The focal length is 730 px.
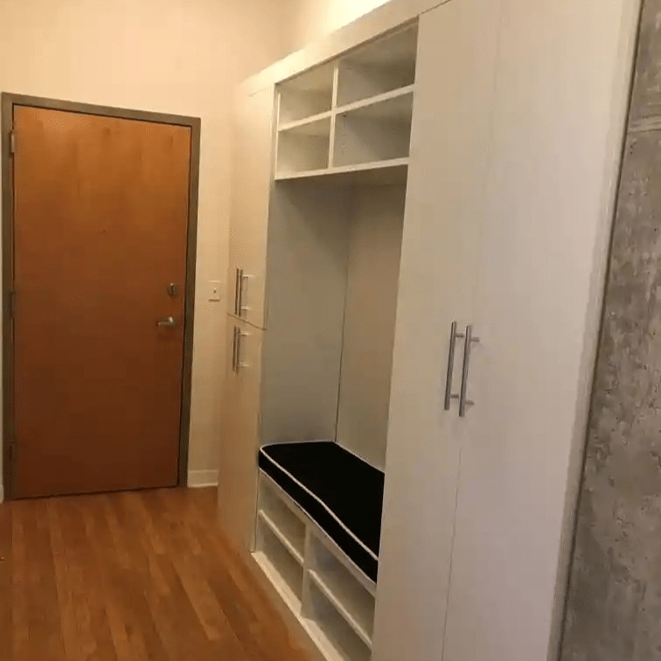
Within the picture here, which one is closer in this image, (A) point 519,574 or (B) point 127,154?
(A) point 519,574

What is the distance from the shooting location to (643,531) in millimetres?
1446

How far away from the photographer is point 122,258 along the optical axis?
4.02 m

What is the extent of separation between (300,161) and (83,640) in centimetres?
213

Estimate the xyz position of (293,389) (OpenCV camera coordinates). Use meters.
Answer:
(-0.17, 0.27, 3.36)

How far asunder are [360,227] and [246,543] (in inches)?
62.0

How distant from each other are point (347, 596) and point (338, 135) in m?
1.71

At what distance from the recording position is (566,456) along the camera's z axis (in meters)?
1.56

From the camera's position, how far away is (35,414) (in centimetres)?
398

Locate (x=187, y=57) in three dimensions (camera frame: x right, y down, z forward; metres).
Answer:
(-0.78, -1.49, 3.99)

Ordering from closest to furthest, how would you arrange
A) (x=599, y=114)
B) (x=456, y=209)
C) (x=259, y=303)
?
1. (x=599, y=114)
2. (x=456, y=209)
3. (x=259, y=303)

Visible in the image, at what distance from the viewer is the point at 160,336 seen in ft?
13.7

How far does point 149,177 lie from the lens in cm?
402

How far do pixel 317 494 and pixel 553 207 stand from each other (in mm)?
1603

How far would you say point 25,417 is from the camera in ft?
13.0

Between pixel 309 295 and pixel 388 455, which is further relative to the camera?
pixel 309 295

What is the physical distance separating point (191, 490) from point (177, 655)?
5.53 ft

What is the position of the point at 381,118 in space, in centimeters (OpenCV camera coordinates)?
(19, -80, 274)

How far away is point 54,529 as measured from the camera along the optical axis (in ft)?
12.1

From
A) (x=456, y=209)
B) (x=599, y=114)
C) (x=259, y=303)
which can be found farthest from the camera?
(x=259, y=303)

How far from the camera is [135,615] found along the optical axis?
2.95 meters

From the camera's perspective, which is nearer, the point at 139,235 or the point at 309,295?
the point at 309,295

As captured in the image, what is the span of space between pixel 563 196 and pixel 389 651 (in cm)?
147
